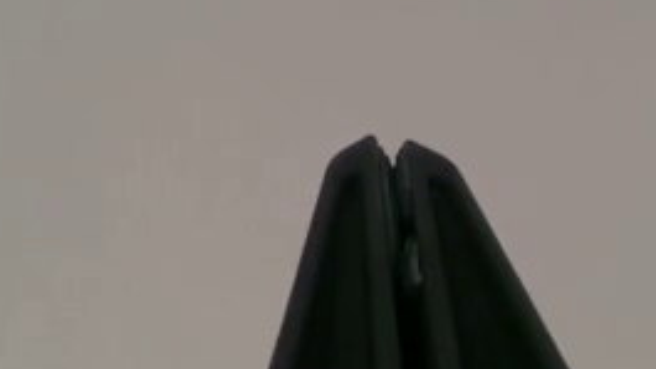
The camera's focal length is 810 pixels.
pixel (439, 102) distance to camera = 52.8 centimetres
pixel (201, 335)-to-pixel (246, 68) depth gap = 16.9 centimetres
pixel (530, 216) depth = 44.7 centimetres
closest between pixel (627, 179) and pixel (132, 365) = Pixel (132, 365)
